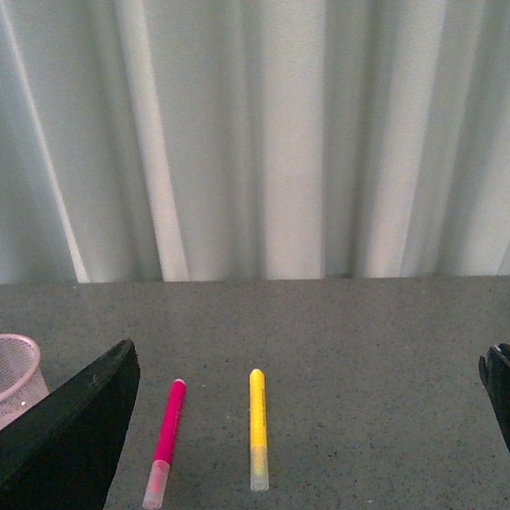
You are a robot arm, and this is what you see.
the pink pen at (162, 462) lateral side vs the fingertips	left
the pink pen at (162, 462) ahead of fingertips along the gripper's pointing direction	15 centimetres
